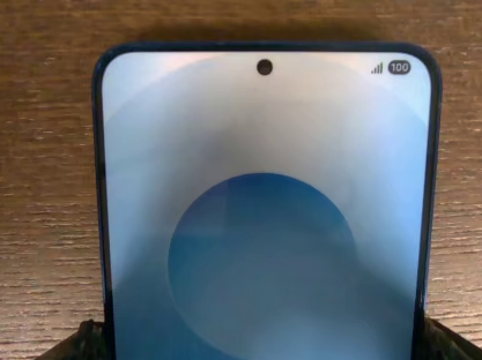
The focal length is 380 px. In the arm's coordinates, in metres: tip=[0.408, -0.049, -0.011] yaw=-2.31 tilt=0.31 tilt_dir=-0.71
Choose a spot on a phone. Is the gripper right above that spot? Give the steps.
Phone: pixel (266, 139)
Spot straight below the gripper: (261, 341)
Gap right in the picture ~ 0.000 m
Gap up in the picture ~ 0.050 m
Picture right, in the arm's axes = (cos(yaw), sin(yaw)) = (cos(-2.31), sin(-2.31)) = (-0.674, -0.739)
Picture up, in the arm's axes = (-sin(yaw), cos(yaw)) = (0.739, -0.674)
Move = gap right * picture right + gap up * picture up = 0.000 * (-0.674, -0.739) + 0.050 * (0.739, -0.674) = (0.037, -0.034) m
New position = tip + move = (0.408, -0.049) + (0.037, -0.034) = (0.445, -0.083) m
Distance to move = sqrt(0.037**2 + (-0.034)**2) = 0.050 m
Lined up (within 0.02 m)? 0.050 >= 0.02, so no
